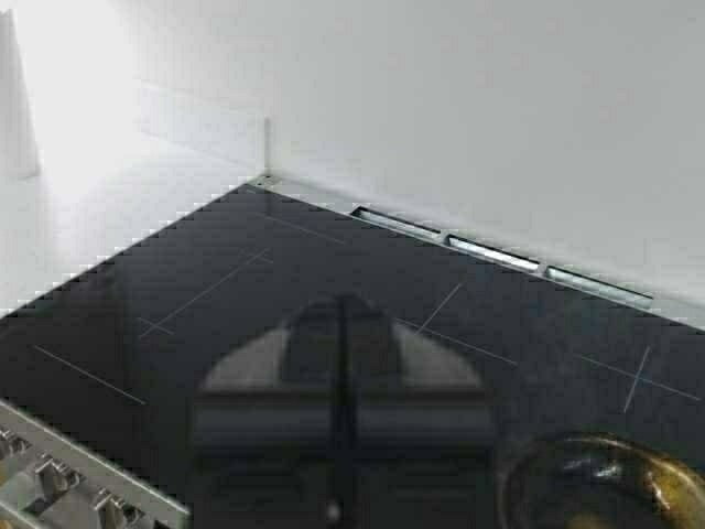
Find the pan. Give the pixel, then the depth in cm. If it isn't there, say "not visible". -> (600, 485), 61.7cm
